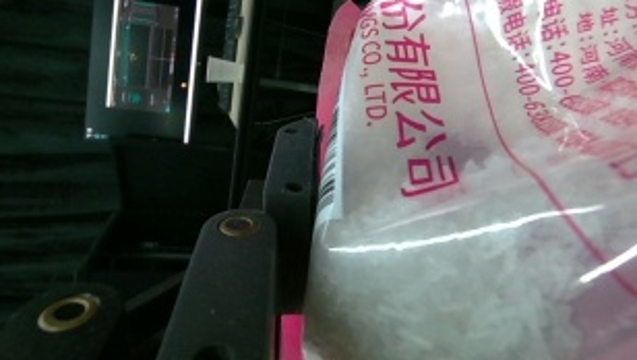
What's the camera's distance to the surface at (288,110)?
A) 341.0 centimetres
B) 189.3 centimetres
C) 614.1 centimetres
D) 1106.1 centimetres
B
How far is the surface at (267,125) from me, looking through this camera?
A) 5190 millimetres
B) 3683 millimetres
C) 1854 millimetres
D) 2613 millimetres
C
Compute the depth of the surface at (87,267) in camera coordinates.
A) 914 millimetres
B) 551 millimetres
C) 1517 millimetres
C
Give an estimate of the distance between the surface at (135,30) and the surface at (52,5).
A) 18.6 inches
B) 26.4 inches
A
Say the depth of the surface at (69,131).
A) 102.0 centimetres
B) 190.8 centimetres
B
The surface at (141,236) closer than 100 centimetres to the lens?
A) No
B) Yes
A
